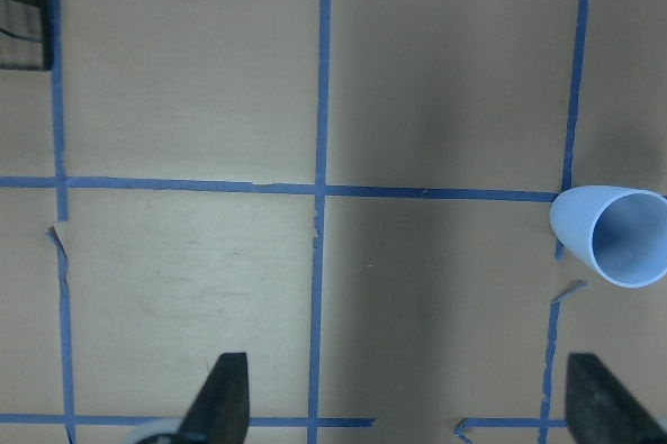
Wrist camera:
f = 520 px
Seen from the wrist camera, the cup at (623, 232) is offset from the fingertips by 0.229 m to the right.
The camera sees the cup at (623, 232) at a depth of 0.482 m.
